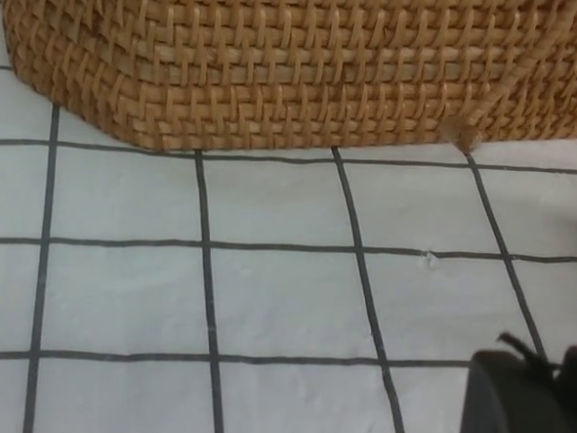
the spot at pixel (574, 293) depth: 0.28 meters
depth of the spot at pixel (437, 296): 0.27 meters
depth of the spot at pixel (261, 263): 0.26 meters
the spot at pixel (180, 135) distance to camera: 0.28 meters
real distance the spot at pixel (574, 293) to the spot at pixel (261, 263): 0.10 meters
